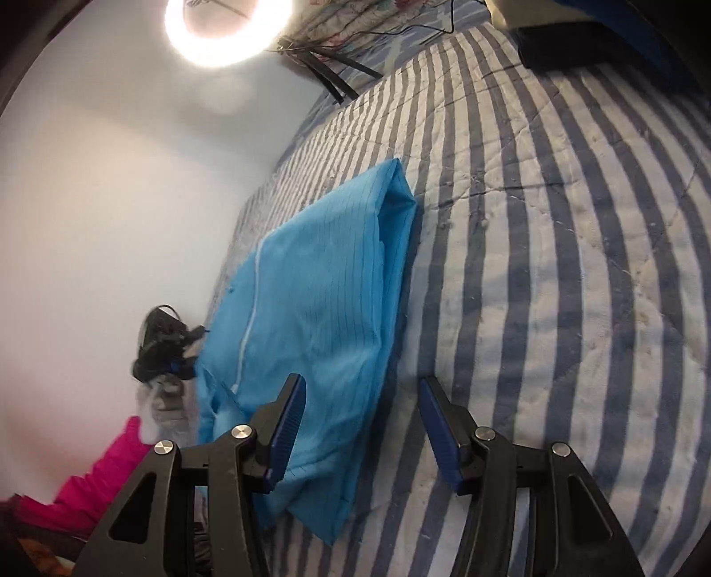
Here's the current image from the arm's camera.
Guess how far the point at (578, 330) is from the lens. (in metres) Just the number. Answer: 0.090
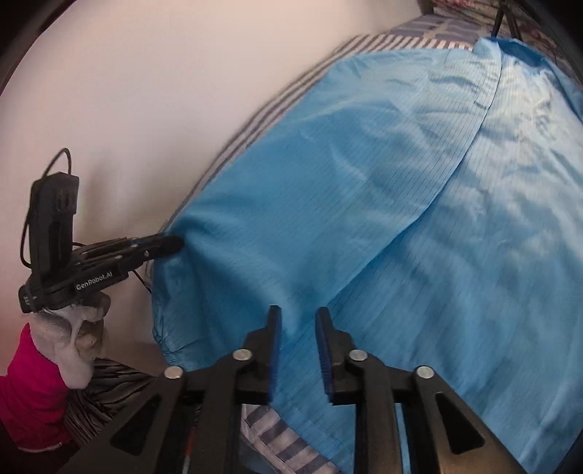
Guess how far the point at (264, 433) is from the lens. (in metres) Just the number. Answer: 0.139
